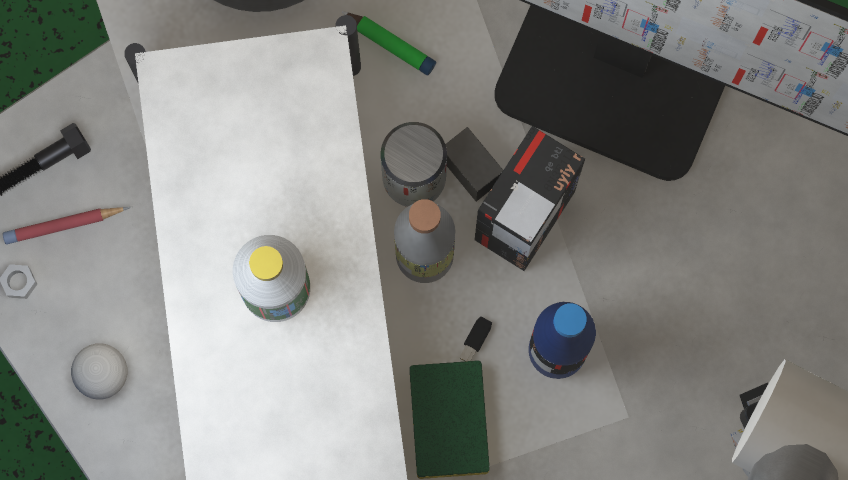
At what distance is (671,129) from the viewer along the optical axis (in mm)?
2596

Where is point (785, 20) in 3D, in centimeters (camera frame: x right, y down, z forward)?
(31.5, -19.1, 218.1)

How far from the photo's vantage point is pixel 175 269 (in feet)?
7.904

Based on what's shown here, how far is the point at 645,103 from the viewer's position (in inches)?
102.40

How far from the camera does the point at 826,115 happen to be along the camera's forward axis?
2.414 meters

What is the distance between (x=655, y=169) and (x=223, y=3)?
1.576 feet

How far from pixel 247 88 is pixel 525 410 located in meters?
0.440

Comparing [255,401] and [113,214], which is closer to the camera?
[255,401]

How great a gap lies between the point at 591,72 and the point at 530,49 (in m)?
0.068

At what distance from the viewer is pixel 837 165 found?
8.532 feet

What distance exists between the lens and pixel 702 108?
2600 millimetres

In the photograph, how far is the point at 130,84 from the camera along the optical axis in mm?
2615

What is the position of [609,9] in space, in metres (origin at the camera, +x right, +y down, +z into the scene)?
(0.176, -0.219, 2.375)

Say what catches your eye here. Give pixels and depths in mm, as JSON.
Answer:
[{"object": "box", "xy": [528, 198], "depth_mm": 2414}, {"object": "marker", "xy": [60, 224], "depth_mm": 2578}]

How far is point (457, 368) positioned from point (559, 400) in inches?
4.47

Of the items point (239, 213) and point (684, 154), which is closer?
point (239, 213)

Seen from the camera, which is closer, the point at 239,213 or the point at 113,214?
the point at 239,213

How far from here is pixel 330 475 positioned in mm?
2376
